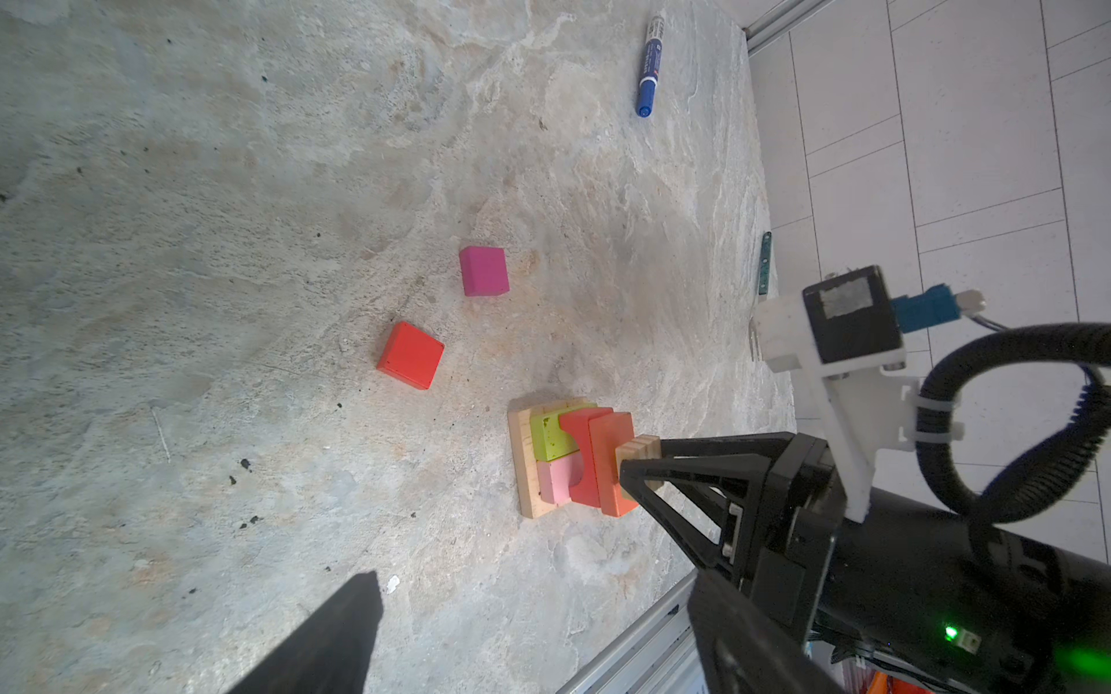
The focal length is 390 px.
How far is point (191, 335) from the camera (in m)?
0.184
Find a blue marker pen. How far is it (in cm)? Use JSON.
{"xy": [654, 47], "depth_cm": 44.2}
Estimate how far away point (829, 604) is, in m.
0.161
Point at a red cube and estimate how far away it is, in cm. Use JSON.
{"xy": [411, 357], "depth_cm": 23.5}
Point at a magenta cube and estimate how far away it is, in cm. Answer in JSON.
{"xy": [480, 258], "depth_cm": 27.1}
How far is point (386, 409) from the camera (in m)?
0.238
